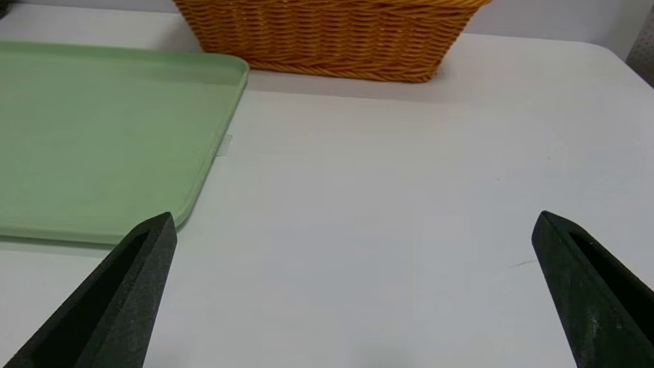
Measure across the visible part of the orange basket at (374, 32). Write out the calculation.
Physical span: about 23.6 cm
Edges: (194, 33), (459, 33)
Apparent span = 459 - 194 = 265 px
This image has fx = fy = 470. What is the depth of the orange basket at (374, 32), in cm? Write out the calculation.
Depth = focal length * physical span / apparent span = 470 * 23.6 / 265 = 41.9 cm
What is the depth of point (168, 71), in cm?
43.4
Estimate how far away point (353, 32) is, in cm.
40.7
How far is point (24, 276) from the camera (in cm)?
24.6
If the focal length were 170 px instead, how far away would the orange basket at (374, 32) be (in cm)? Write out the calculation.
Depth = focal length * physical span / apparent span = 170 * 23.6 / 265 = 15.1 cm
